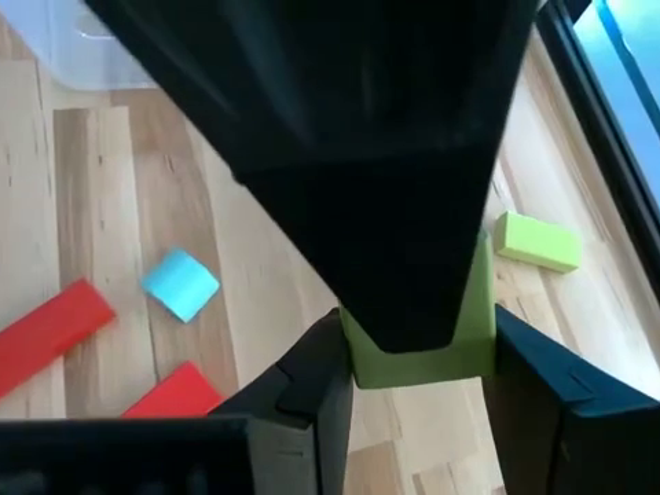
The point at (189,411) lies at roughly 24.1 centimeters from the camera.
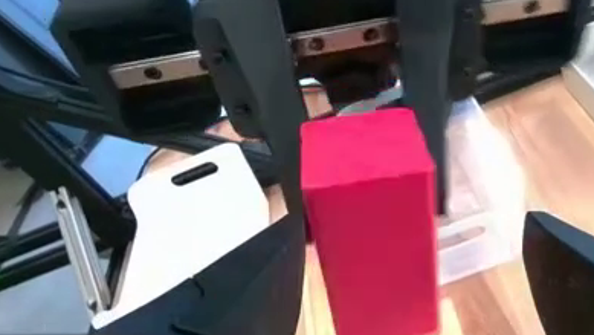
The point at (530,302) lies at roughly 37.2 centimeters from the camera.
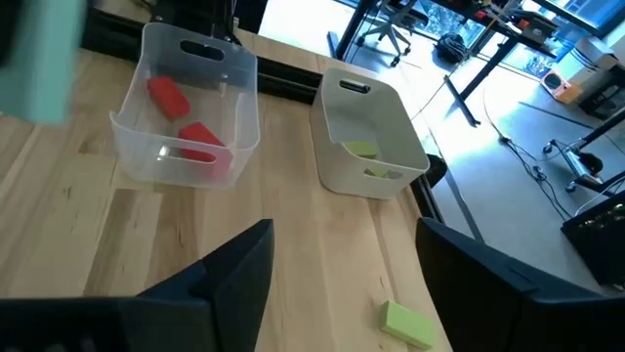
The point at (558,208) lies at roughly 249.8 centimeters from the camera.
